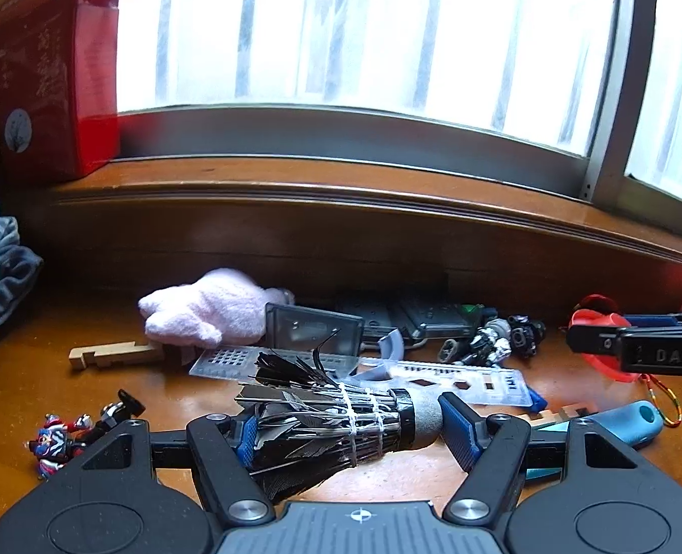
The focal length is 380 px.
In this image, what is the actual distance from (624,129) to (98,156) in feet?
1.906

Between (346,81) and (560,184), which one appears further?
(346,81)

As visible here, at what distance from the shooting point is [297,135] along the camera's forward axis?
0.384 metres

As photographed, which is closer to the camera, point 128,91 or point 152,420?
point 152,420

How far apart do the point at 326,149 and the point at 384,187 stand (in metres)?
0.134

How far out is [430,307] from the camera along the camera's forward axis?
0.906 ft

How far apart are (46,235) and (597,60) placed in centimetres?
72.8

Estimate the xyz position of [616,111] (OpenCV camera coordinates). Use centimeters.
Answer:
(30.9, -19.8, 31.2)

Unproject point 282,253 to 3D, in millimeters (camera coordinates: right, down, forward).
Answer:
(-45, -18, 291)

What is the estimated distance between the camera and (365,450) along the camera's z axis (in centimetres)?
11.4

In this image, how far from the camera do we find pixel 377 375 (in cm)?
21.9

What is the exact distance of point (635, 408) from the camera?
205 millimetres

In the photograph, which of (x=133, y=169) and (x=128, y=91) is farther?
(x=128, y=91)

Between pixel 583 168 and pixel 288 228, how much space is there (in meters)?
0.372

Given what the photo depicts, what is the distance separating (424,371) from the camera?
0.726 feet

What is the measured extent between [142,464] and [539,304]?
0.338m

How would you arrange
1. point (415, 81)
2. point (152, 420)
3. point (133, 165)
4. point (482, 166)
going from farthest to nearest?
point (415, 81) → point (482, 166) → point (133, 165) → point (152, 420)

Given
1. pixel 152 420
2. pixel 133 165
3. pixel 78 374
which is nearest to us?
pixel 152 420

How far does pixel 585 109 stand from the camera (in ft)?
1.460

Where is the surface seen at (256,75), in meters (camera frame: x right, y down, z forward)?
(-0.115, -0.270, 0.440)

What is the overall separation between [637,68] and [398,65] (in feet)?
1.009

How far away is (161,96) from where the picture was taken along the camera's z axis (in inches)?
17.41

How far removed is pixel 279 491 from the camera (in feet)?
0.350
